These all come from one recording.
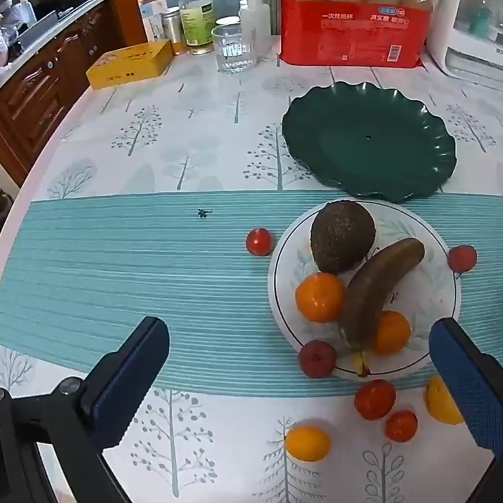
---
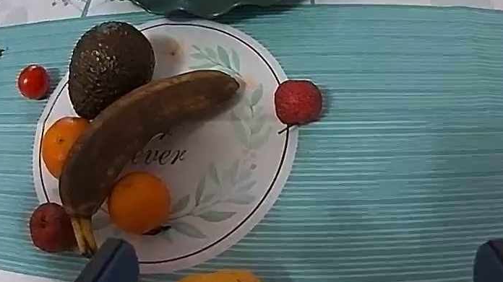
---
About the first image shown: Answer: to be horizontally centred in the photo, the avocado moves left.
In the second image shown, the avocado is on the left.
